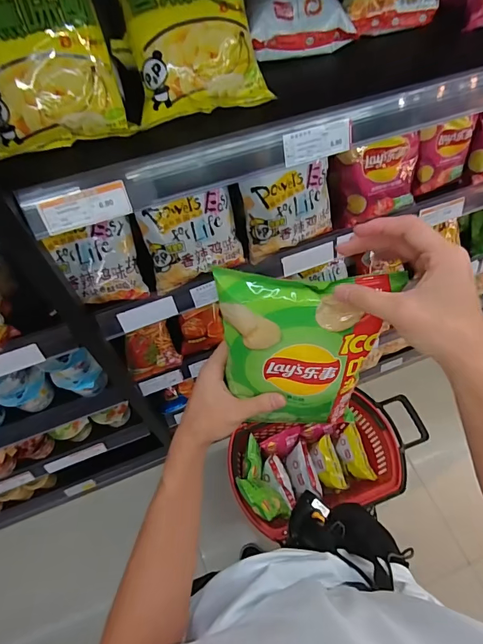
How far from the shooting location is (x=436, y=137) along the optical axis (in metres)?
0.66

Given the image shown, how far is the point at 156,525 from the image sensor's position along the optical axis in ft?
1.38

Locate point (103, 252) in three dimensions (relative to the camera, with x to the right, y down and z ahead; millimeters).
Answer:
(-206, -104, 601)

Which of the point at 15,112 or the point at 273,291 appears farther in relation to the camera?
the point at 15,112

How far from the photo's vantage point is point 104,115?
46.0 centimetres

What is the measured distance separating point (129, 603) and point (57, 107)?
516 millimetres

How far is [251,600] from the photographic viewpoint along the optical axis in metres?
0.44

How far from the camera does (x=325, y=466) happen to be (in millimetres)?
1193

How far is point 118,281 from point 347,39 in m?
0.47

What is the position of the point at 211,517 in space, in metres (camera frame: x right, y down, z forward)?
(-0.117, 0.754, 1.543)

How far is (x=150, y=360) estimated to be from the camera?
852 millimetres

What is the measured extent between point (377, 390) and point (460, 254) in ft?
4.35

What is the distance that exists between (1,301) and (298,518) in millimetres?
596

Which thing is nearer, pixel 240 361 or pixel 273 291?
pixel 273 291

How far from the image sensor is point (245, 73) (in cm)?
48.8

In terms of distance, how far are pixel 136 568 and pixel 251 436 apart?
754 millimetres

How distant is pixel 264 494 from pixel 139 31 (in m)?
0.97

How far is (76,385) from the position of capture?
0.79 metres

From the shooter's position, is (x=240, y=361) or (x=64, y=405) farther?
(x=64, y=405)

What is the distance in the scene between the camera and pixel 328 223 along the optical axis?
2.224ft

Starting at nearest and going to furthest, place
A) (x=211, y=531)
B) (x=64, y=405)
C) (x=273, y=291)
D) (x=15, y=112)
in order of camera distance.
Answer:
(x=273, y=291) → (x=15, y=112) → (x=64, y=405) → (x=211, y=531)

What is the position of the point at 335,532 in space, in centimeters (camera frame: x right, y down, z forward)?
(13.4, 29.9, 56.9)

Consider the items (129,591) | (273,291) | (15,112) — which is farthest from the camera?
(15,112)
